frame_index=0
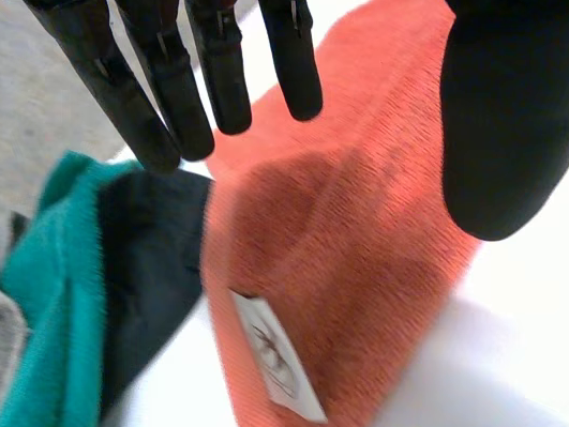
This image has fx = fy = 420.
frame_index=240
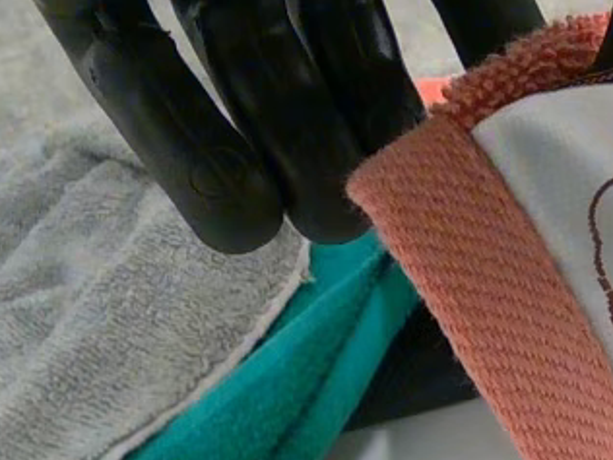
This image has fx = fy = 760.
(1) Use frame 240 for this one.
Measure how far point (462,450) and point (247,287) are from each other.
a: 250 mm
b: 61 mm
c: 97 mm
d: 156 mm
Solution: c: 97 mm
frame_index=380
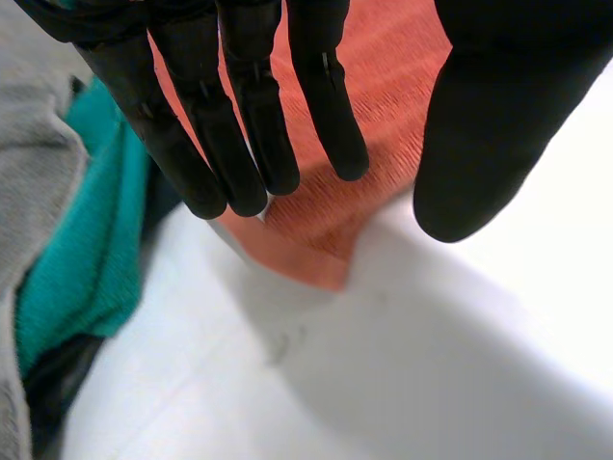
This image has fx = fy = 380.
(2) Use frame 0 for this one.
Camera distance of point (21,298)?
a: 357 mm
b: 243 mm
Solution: b: 243 mm
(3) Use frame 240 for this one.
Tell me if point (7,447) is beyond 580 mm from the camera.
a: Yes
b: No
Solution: b: No
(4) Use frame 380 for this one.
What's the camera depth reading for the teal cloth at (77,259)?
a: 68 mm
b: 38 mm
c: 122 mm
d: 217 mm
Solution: d: 217 mm
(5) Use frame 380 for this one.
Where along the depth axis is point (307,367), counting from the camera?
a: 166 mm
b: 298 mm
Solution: a: 166 mm
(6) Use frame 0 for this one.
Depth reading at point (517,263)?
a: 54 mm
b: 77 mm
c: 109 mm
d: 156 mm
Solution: d: 156 mm
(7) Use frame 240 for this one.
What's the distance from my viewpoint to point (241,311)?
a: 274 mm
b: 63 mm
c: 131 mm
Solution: a: 274 mm
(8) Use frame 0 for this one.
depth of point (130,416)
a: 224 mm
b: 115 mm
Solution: a: 224 mm
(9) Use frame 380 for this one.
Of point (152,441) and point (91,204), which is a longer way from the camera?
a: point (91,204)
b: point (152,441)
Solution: a: point (91,204)
